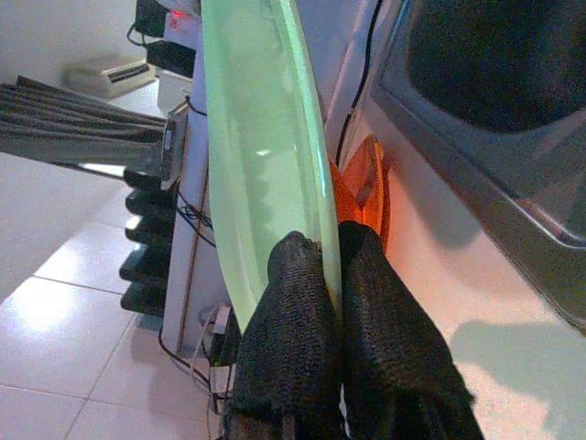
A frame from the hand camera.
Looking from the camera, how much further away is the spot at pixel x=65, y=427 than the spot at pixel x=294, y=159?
The spot at pixel x=65, y=427 is farther by 51.9 centimetres.

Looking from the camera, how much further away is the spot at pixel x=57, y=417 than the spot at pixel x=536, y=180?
The spot at pixel x=57, y=417 is farther by 53.8 centimetres.

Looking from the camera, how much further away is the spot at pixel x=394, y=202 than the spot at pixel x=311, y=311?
The spot at pixel x=394, y=202 is farther by 26.2 centimetres.

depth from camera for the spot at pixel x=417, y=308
Roughly 6.7 centimetres from the viewpoint.

